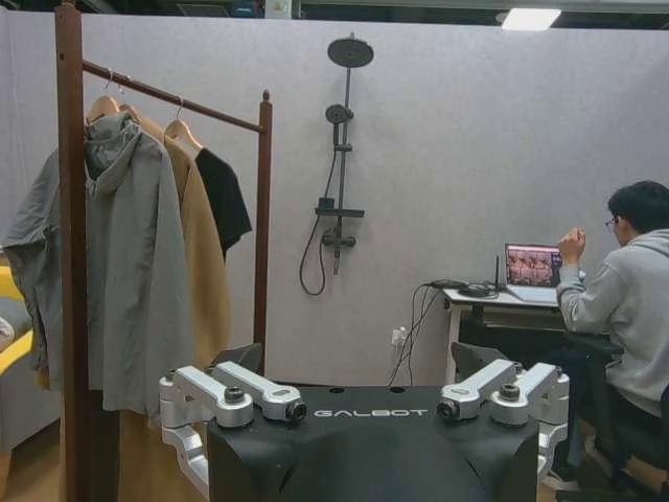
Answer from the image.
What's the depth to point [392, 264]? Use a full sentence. Point [392, 264] appears at a camera distance of 2.16 m.
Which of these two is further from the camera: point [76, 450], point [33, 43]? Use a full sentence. Between point [76, 450] and point [33, 43], the one lying at greater depth is point [33, 43].
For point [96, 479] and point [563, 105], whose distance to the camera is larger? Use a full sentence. Of the two, point [96, 479] and point [563, 105], the farther is point [563, 105].
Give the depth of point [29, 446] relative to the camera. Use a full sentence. Point [29, 446] is at a depth of 1.69 m.
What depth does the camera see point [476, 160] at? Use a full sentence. Point [476, 160] is at a depth of 2.07 m.
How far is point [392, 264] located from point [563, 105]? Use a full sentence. The segment joining point [392, 264] and point [563, 105] has a length of 1.26 m.
